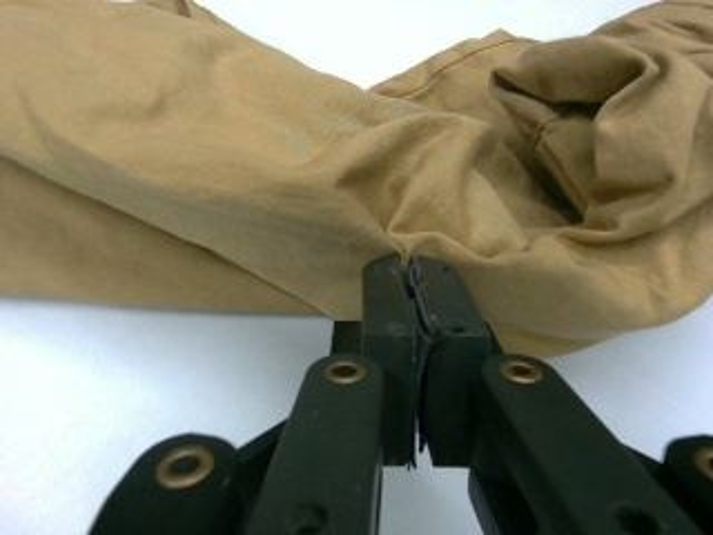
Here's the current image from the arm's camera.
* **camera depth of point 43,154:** 5 inches.
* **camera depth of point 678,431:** 5 inches.
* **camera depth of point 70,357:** 5 inches.
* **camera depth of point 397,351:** 3 inches.
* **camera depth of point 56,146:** 5 inches.
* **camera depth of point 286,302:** 5 inches.
